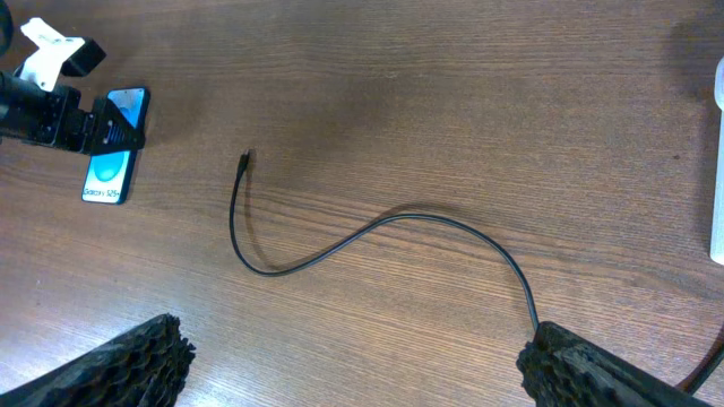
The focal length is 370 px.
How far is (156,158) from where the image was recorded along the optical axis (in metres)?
0.467

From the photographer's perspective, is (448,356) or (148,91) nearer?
(448,356)

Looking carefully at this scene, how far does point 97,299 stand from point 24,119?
0.218 m

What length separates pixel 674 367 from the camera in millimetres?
258

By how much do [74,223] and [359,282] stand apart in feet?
1.353

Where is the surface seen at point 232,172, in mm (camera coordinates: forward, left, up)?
(423, 145, 34)

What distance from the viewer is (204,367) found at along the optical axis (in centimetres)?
37.8

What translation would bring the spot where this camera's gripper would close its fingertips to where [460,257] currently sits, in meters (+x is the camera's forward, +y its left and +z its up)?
(0.226, -0.090, -0.013)

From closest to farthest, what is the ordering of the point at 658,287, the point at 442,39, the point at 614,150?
1. the point at 658,287
2. the point at 614,150
3. the point at 442,39

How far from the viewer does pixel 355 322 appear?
33.8cm

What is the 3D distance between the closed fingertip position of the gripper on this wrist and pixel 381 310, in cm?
24.7

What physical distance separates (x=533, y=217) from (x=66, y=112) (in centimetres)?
48.1

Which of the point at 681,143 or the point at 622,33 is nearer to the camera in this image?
the point at 681,143

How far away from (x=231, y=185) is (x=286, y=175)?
71 millimetres

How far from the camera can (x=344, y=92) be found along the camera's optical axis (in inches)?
15.66

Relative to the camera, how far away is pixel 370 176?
0.365 metres

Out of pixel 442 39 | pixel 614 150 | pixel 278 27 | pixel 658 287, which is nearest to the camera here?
pixel 658 287

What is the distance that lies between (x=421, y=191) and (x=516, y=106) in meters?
0.116

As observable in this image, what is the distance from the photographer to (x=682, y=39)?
0.992 ft

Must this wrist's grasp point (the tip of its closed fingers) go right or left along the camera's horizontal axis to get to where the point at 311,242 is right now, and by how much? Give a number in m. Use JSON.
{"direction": "left", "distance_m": 0.047}

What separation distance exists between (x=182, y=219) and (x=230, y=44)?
231 mm

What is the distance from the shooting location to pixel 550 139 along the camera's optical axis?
319 mm

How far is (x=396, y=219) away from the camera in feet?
1.137

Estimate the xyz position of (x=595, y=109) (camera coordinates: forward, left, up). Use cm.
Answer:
(31.2, -20.3, 8.0)

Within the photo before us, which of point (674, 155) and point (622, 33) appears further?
point (622, 33)

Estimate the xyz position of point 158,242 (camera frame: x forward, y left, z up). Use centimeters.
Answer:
(43.4, 23.7, -4.8)

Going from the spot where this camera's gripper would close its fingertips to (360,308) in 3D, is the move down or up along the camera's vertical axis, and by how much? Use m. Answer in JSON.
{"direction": "down", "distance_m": 0.063}
